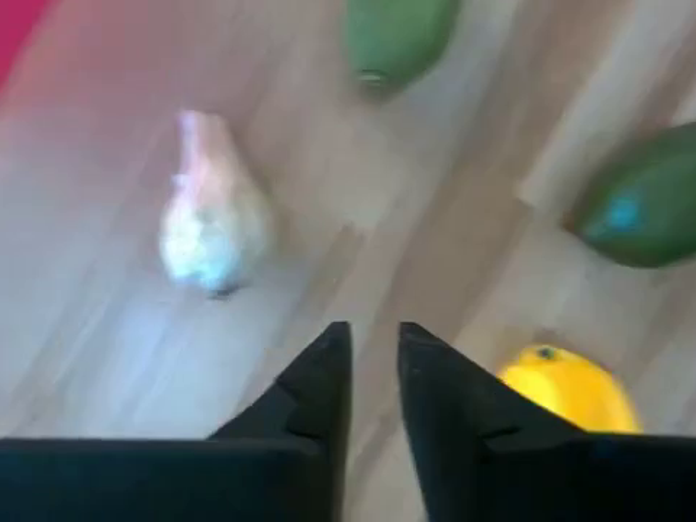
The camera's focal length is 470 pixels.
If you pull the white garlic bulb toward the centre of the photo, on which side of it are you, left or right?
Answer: right
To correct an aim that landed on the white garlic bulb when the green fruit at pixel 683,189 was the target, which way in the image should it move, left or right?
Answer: right
